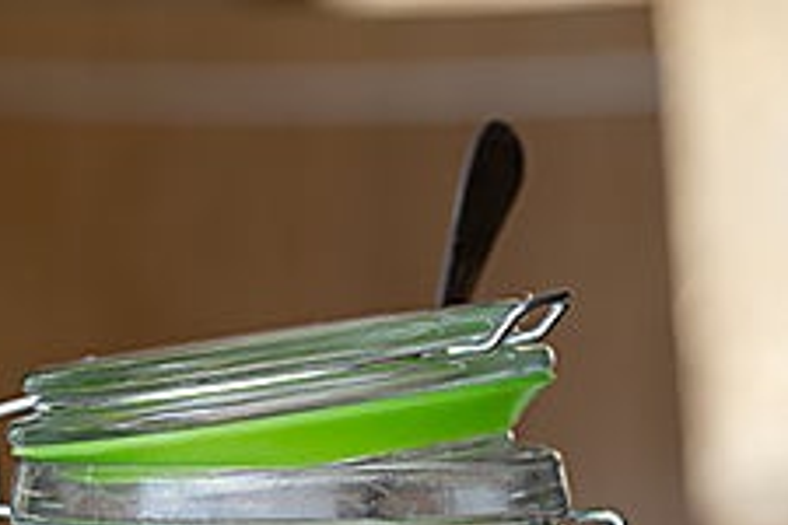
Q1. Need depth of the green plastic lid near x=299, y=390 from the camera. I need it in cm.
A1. roughly 76.6 cm

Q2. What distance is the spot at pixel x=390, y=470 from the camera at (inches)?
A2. roughly 30.6 in

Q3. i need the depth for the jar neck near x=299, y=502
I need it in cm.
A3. roughly 77.6 cm

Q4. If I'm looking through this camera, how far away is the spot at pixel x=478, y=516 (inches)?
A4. roughly 31.0 in

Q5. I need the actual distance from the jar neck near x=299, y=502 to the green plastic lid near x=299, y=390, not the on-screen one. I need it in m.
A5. roughly 0.021 m

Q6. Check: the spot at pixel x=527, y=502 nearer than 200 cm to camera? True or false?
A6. true

